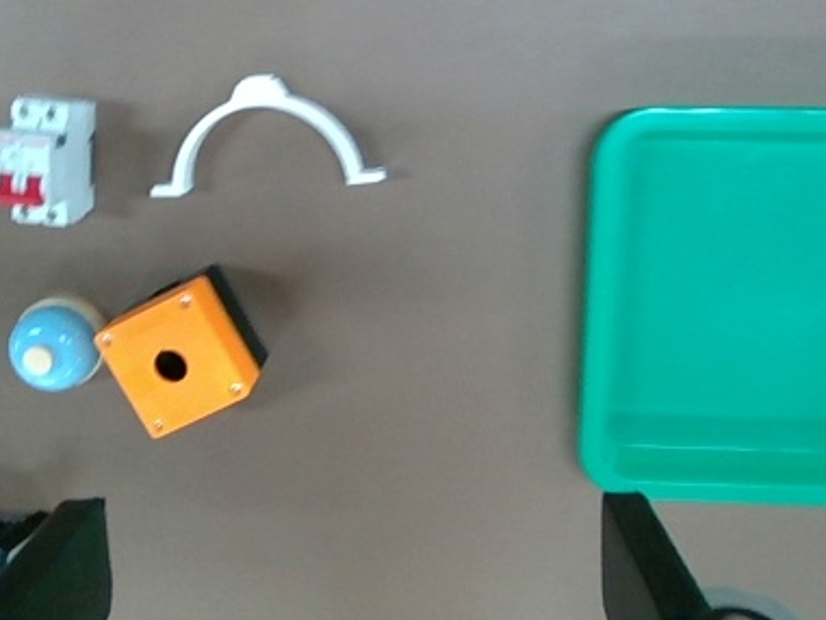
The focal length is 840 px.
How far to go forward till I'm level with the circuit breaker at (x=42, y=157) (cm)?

34.7cm.

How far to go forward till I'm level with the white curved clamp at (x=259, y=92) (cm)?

38.4cm.

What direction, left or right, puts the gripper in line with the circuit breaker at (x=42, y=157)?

Left.

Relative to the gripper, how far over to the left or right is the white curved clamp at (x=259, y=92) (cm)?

Left by 8.2cm.

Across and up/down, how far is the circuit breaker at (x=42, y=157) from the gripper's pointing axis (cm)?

Left by 20.6cm, up by 4.9cm.

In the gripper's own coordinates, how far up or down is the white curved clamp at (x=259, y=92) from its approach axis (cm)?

Up by 8.8cm.

